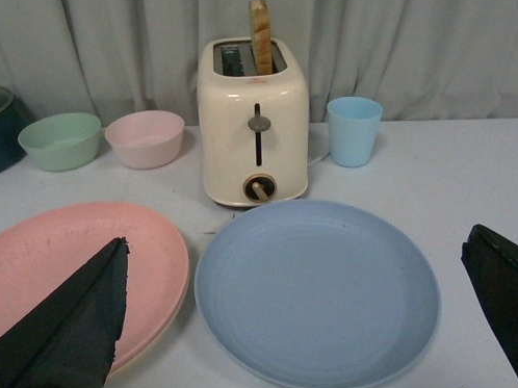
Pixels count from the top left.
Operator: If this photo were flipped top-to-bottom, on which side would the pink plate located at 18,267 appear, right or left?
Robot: left
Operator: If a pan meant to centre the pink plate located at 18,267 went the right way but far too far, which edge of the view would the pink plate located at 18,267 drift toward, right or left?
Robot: right
